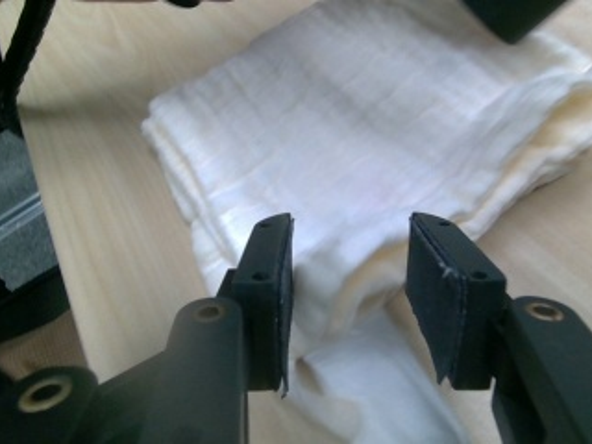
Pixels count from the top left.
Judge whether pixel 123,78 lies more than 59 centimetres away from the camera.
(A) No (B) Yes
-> A
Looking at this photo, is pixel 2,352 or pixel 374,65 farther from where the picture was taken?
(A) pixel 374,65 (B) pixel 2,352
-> B
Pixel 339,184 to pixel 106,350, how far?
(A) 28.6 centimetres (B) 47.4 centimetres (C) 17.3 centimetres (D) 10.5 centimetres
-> D
